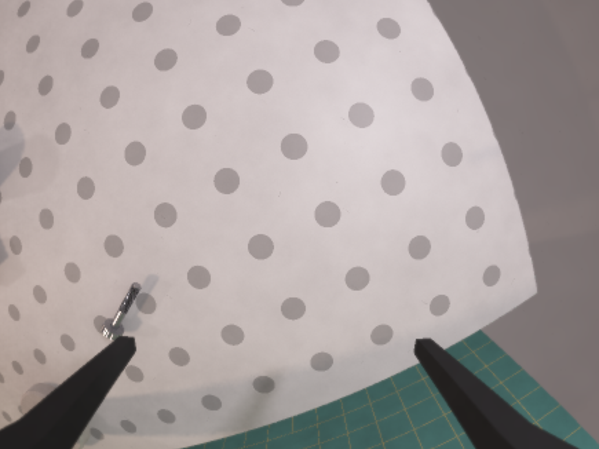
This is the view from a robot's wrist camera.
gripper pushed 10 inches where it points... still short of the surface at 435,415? nope
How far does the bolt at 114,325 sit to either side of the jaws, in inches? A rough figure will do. left by 5 inches
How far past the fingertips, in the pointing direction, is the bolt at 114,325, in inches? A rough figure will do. ~5 inches
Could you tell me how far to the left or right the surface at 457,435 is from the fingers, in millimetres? right by 212 millimetres
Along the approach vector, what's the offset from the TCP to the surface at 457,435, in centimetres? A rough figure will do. ~16 centimetres
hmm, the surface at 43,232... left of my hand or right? left
